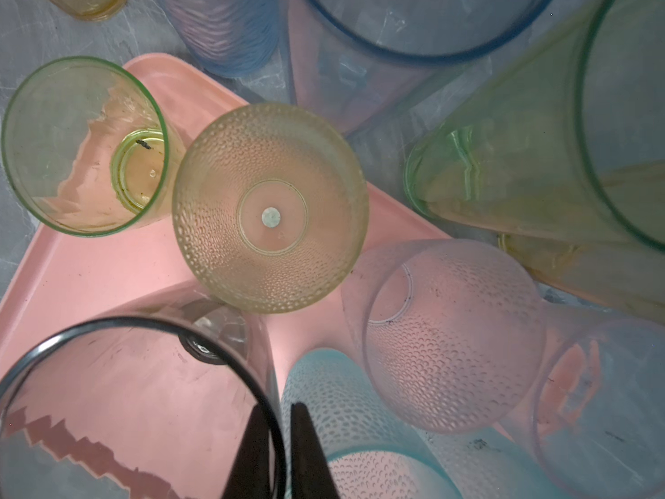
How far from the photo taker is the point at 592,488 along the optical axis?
16.6 centimetres

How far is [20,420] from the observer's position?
0.243 ft

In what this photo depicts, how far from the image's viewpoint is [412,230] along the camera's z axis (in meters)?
0.229

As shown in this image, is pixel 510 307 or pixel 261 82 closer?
pixel 510 307

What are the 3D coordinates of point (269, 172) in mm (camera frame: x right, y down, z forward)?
(-25, -28, 115)

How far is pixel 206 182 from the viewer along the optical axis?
0.110 metres

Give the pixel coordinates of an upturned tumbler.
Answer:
(270, 207)

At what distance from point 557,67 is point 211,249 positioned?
0.121 meters

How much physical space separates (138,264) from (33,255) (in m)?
0.069

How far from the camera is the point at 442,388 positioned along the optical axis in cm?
13.7

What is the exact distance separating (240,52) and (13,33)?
0.164m

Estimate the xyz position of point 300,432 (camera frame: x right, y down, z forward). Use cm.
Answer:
(-0.9, 4.5, 7.9)

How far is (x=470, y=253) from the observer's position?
132mm

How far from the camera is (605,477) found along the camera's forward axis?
0.567 feet

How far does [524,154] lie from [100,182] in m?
0.223

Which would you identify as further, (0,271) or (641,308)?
(0,271)

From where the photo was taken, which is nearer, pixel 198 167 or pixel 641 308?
pixel 198 167

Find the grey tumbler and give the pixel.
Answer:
[125, 396]

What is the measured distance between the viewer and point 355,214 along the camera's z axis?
0.399 ft
